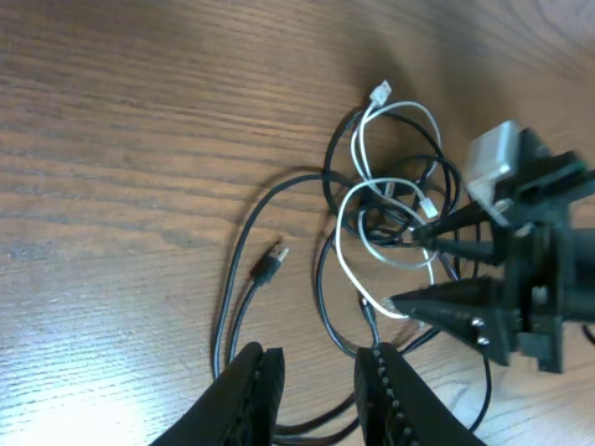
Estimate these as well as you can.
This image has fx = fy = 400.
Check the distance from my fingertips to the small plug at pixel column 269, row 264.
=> About 204 millimeters
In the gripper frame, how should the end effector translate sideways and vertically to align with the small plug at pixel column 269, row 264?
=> Left 37 millimeters / down 85 millimeters
